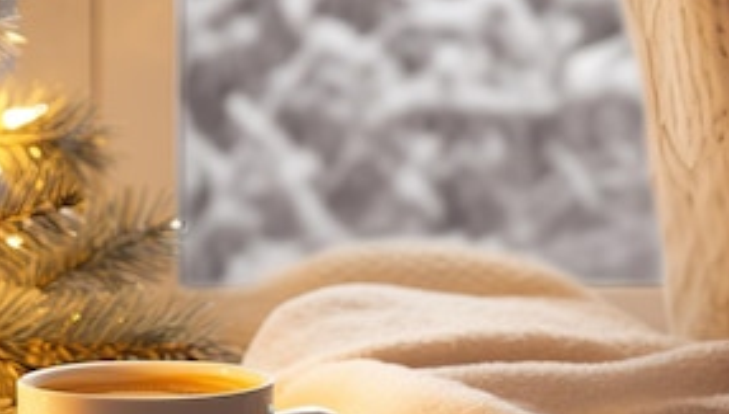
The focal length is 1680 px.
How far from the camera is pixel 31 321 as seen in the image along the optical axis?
39.8 inches

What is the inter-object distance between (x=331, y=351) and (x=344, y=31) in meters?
0.48

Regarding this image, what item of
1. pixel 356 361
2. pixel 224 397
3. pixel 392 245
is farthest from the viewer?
pixel 392 245

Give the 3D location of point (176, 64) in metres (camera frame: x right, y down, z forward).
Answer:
(-0.16, -0.12, 1.40)

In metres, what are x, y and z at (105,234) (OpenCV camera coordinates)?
(-0.17, 0.02, 1.11)

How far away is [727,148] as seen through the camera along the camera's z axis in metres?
1.09

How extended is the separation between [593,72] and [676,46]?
36 cm

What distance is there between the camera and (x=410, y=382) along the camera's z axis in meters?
0.90

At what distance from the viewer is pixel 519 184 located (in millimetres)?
1487

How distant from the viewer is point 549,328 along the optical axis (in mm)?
1077

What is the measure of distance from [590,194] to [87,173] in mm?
511

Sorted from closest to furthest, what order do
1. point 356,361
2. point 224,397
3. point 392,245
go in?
point 224,397 < point 356,361 < point 392,245

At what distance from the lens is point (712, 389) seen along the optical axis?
0.99 metres

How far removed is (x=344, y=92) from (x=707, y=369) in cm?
55

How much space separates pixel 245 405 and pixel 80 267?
1.12 ft

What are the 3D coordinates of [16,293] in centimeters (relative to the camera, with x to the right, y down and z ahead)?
(-21, 5, 102)

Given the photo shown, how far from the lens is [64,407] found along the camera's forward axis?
2.52 feet

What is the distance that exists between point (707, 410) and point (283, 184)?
1.96 feet

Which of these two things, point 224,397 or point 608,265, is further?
point 608,265

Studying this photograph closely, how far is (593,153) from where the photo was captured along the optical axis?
149 cm

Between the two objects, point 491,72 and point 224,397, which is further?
point 491,72

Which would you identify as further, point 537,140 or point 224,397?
point 537,140

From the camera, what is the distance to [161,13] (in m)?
1.39
